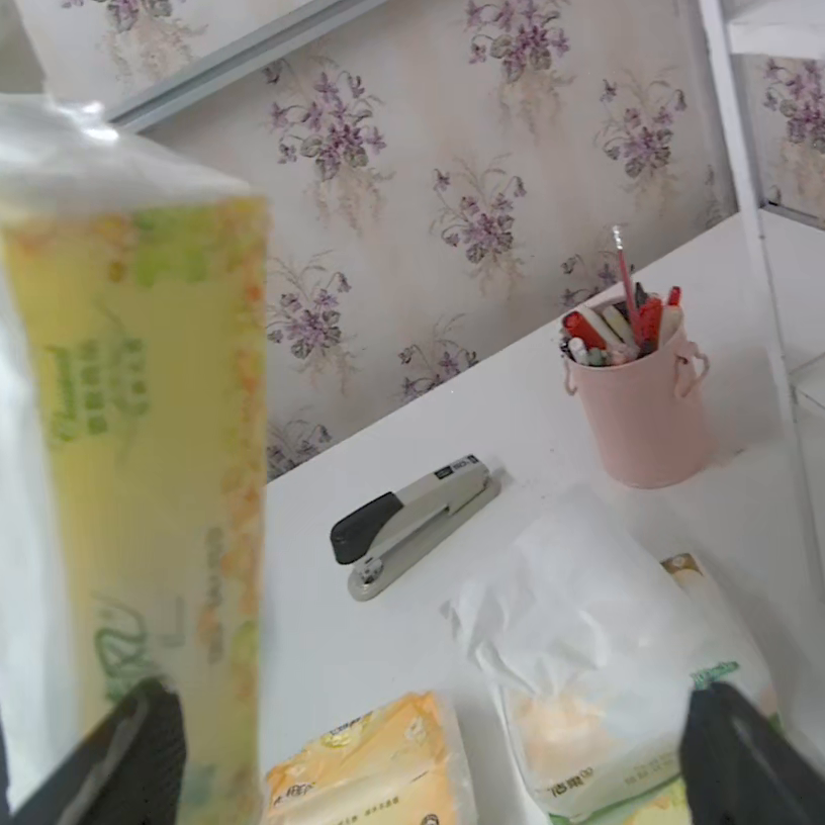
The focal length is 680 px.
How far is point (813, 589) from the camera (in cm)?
42.9
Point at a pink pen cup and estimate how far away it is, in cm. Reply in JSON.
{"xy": [638, 398], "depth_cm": 50.7}
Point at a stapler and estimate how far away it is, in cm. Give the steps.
Pixel: (395, 529)
Endpoints: (349, 564), (477, 458)
Apparent span = √((477 − 349)² + (564 − 458)²) = 166 px
Real span ≈ 13.7 cm
Distance = focal length × real span ÷ apparent span = 680 × 13.7 ÷ 166 = 56.1 cm
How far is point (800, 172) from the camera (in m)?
0.767
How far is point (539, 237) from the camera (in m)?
0.832
